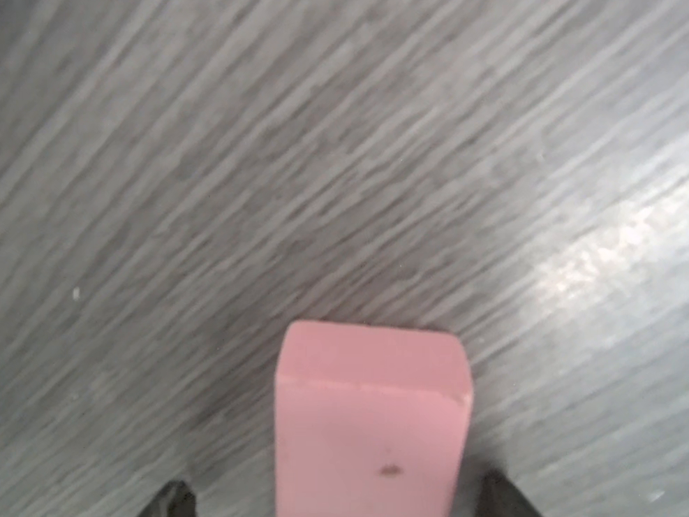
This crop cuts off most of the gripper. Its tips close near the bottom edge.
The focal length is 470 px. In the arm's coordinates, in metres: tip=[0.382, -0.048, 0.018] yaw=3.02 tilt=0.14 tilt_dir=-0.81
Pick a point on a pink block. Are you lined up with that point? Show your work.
Pink block: at (368, 480)
Spot straight below the gripper: (329, 511)
Gap right in the image ≈ 0.007 m
Gap up in the image ≈ 0.024 m
Image right, in the arm's axes = (cos(yaw), sin(yaw)) = (cos(3.02), sin(3.02)) = (-0.993, 0.121)
Image up, in the arm's axes = (-sin(yaw), cos(yaw)) = (-0.121, -0.993)
Move = gap right × image right + gap up × image up = 0.007 × (-0.993, 0.121) + 0.024 × (-0.121, -0.993) = (-0.010, -0.023) m
Goal = tip + move = (0.382, -0.048) + (-0.010, -0.023) = (0.372, -0.071) m
Length of the move = √((-0.010)² + (-0.023)²) = 0.025 m
Lined up (within 0.02 m)? 0.025 ≥ 0.02, so no
